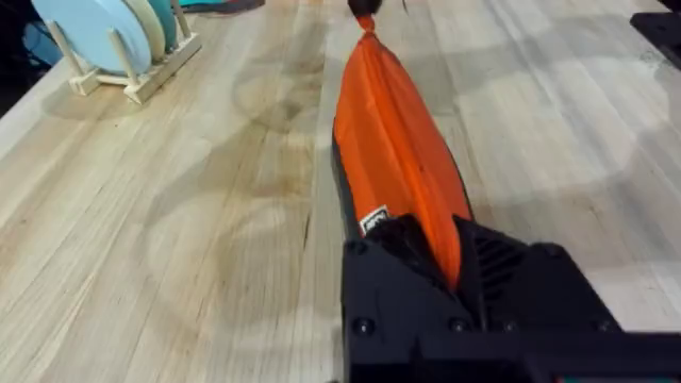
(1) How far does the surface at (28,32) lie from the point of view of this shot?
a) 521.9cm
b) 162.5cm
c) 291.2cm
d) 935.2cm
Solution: b) 162.5cm
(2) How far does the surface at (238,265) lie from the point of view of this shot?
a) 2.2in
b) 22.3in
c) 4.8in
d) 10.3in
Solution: d) 10.3in
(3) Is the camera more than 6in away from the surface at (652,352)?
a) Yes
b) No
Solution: b) No
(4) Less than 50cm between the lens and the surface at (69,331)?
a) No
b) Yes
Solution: b) Yes
